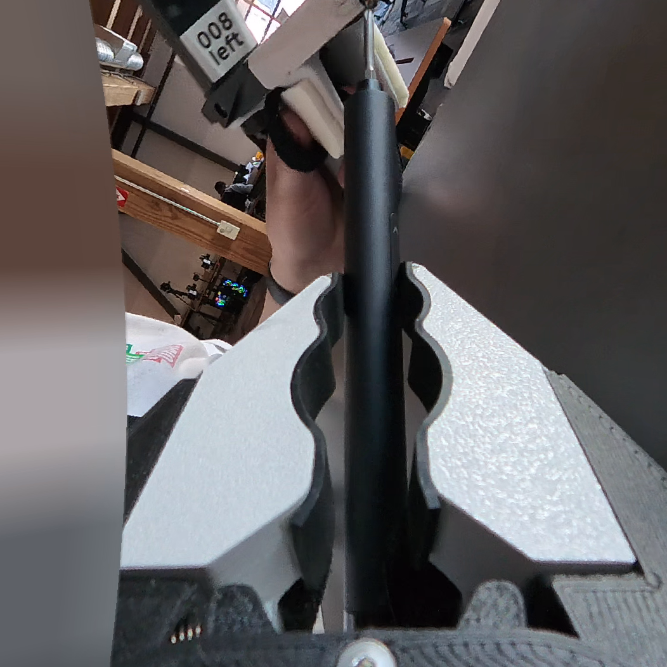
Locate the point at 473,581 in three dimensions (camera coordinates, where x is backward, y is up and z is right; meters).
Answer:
(-0.070, -0.034, 0.020)

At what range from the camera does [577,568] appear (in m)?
0.062

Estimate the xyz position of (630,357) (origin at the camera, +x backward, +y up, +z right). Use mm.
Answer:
(-119, -6, 73)

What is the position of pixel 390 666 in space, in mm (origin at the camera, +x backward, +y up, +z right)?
(-52, -33, 6)

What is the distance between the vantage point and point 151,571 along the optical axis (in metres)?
0.067

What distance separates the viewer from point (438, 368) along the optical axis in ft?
0.315

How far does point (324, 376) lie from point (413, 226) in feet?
0.622

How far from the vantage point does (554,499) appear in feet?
0.230

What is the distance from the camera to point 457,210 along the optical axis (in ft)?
0.769

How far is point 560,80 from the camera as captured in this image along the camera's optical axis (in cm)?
19.4

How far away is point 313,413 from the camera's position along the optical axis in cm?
10.9

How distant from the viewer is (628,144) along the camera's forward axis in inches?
5.75

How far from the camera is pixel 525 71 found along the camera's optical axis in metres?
0.224
